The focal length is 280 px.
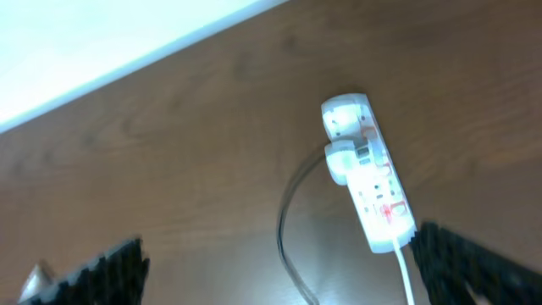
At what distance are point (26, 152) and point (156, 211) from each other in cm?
34.7

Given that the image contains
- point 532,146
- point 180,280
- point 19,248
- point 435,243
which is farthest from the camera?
point 19,248

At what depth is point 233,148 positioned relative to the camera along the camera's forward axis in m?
0.457

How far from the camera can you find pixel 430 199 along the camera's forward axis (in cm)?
37.4

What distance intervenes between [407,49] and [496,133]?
16.5 centimetres

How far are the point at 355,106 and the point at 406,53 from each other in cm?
11.4

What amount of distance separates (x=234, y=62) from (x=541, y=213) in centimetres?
48.0

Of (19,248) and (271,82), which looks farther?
(19,248)

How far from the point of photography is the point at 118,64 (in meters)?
0.497

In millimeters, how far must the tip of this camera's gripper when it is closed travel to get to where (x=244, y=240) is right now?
360

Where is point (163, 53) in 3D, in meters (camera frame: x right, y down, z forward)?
(-0.193, -0.180, 0.505)

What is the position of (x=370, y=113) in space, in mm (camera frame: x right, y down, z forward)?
(144, -53, 386)

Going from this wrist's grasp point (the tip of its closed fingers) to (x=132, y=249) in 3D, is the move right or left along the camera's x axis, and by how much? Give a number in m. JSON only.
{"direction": "left", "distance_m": 0.044}

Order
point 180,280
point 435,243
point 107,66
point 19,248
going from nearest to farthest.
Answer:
point 435,243 < point 180,280 < point 107,66 < point 19,248

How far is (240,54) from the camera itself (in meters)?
0.471

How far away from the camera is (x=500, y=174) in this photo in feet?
1.166

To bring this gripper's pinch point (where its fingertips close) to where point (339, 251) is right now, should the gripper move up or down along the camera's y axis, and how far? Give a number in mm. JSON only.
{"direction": "down", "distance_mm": 110}

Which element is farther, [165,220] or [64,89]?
[64,89]

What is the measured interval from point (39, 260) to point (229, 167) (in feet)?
1.454

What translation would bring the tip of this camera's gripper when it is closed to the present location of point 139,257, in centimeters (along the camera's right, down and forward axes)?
(-4.4, 0.1, -0.2)

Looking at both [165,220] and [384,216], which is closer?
[384,216]

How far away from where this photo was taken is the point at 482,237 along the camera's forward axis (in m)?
0.354

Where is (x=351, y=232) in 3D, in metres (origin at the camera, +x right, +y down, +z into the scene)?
(0.121, 0.117, 0.396)

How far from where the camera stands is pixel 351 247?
0.394 m

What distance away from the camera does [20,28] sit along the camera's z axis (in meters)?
0.363

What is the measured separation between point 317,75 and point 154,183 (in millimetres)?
336

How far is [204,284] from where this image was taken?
0.447 m
